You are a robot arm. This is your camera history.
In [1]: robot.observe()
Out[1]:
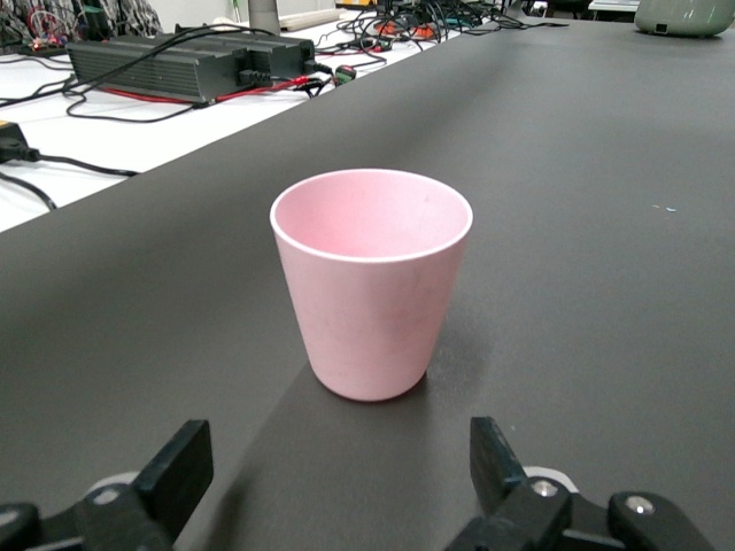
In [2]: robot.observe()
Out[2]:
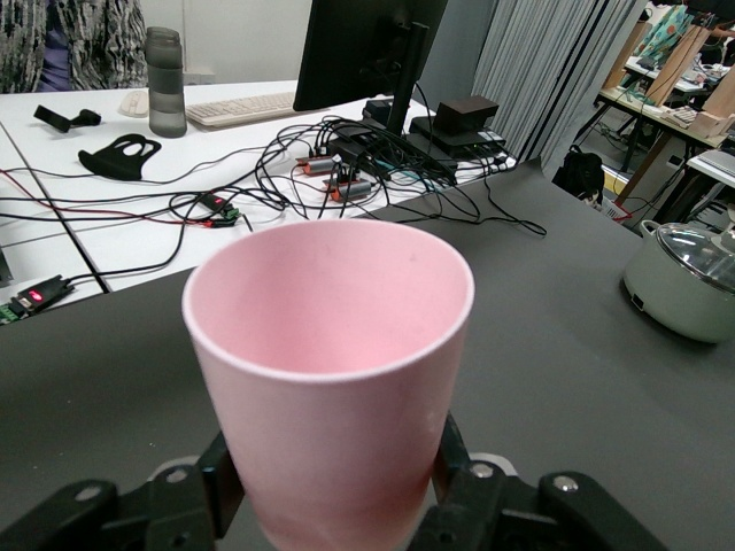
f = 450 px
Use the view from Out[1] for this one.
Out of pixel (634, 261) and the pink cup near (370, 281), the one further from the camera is pixel (634, 261).
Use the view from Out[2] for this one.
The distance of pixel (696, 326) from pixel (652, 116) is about one hundred eighty-one centimetres.
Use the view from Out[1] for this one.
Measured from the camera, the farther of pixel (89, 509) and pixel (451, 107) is pixel (451, 107).
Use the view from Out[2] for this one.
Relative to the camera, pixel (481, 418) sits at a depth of sixty-two centimetres.
